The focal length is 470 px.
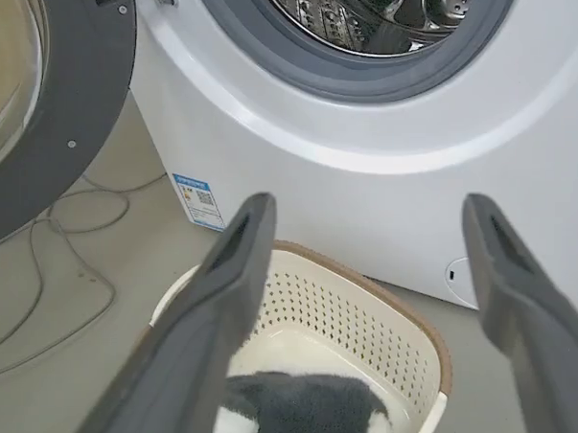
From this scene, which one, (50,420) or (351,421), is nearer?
(351,421)

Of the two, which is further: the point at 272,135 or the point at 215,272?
the point at 272,135

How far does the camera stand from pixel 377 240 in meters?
0.609

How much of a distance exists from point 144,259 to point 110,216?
150mm

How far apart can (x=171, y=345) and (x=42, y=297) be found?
33.15 inches

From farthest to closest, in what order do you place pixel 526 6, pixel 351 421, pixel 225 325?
pixel 351 421 > pixel 526 6 > pixel 225 325

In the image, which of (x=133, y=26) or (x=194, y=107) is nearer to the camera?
(x=133, y=26)

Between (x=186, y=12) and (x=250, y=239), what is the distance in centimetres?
50.6

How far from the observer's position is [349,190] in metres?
0.568

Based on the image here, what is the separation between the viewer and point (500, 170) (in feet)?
1.431

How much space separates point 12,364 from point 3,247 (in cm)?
27.0

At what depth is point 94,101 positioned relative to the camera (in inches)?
20.65

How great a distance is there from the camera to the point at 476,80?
406 millimetres

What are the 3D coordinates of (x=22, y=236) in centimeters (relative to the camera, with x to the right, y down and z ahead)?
(-48.6, 3.3, 94.3)

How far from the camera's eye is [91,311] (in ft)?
2.571

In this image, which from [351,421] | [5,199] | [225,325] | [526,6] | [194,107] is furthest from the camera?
[194,107]

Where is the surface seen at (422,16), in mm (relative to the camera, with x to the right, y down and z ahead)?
(228, -347, 770)

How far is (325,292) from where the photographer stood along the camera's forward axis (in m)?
0.597

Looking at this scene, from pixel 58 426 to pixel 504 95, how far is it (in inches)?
26.09

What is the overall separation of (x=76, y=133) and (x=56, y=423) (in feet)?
1.253

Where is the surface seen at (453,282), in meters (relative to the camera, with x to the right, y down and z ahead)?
(0.211, 0.084, 0.592)

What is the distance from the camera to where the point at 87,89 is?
20.19 inches

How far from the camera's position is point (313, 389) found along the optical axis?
0.484m
